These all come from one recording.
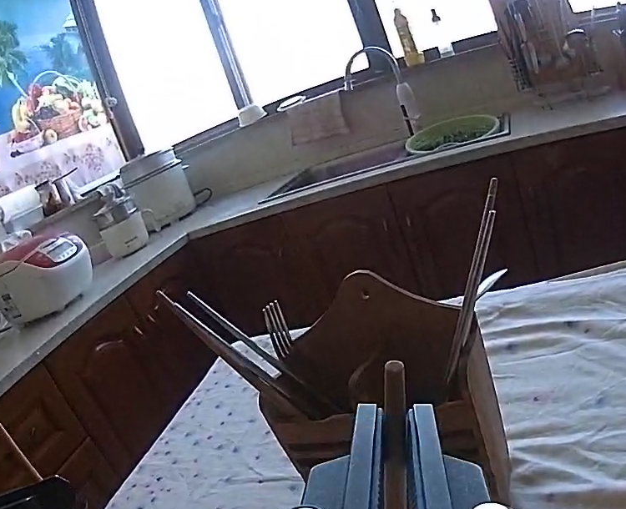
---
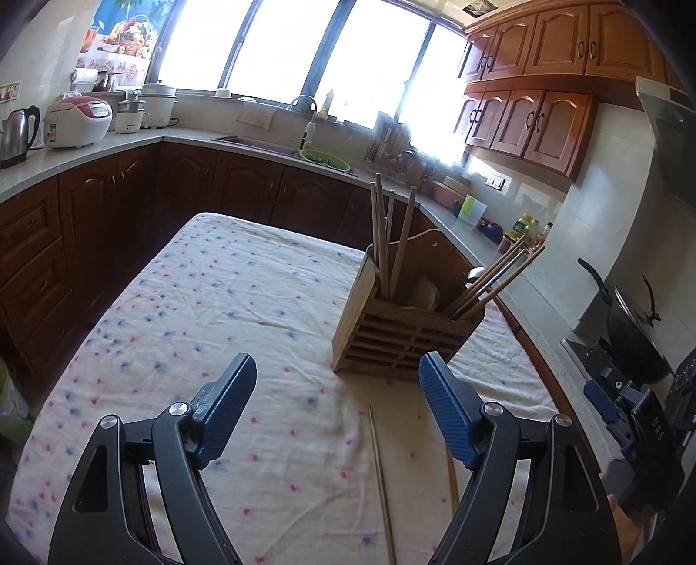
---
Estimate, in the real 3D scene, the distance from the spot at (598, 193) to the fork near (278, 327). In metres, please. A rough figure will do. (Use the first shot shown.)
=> 1.1
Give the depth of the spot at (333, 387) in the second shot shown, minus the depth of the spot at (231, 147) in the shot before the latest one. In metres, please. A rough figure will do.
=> -1.9
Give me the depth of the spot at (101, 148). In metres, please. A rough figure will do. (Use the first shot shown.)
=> 2.3
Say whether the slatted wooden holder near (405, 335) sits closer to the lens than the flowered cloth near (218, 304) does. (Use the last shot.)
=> yes
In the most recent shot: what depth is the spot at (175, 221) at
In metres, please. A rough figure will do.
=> 1.3
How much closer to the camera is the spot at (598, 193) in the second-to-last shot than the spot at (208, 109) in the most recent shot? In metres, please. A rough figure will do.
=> 0.2
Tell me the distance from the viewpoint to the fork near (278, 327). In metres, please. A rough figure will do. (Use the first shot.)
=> 0.4
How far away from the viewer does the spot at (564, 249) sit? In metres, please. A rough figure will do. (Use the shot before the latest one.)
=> 1.3
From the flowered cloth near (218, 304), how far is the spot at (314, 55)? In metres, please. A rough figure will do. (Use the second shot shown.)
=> 2.0
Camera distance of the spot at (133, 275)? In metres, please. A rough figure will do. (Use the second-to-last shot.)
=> 1.5
